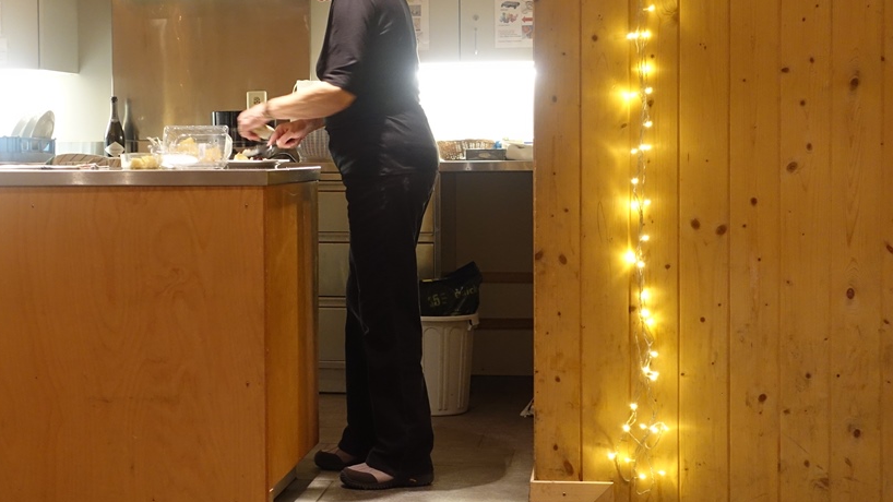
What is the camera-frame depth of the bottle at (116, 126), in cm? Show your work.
Edges: (116, 97), (111, 157)
Real size across the view ≈ 26.4 cm
Size in pixels = √((116 − 111)² + (157 − 97)²) = 60 px
Focal length ≈ 1490 px
Depth = focal length × real size / size in pixels = 1490 × 26.4 / 60 = 655.6 cm
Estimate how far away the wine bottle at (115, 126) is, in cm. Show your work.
Edges: (115, 96), (115, 157)
Real size across the view ≈ 26.8 cm
Size in pixels = 157 − 96 = 61 px
Depth = focal length × real size / size in pixels = 1490 × 26.8 / 61 = 654.6 cm
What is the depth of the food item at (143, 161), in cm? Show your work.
Edges: (129, 162), (161, 162)
Real size across the view ≈ 8.9 cm
Size in pixels = 161 − 129 = 32 px
Depth = focal length × real size / size in pixels = 1490 × 8.9 / 32 = 414.4 cm
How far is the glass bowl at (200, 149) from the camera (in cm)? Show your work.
Edges: (160, 146), (232, 146)
Real size across the view ≈ 20.1 cm
Size in pixels = 232 − 160 = 72 px
Depth = focal length × real size / size in pixels = 1490 × 20.1 / 72 = 416.0 cm
